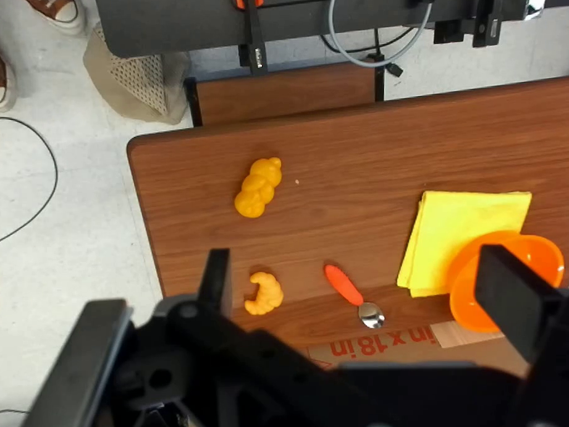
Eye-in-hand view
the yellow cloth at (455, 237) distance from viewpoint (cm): 64.3
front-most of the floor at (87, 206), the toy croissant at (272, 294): toy croissant
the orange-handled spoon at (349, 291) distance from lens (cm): 65.2
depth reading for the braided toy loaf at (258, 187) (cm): 54.2
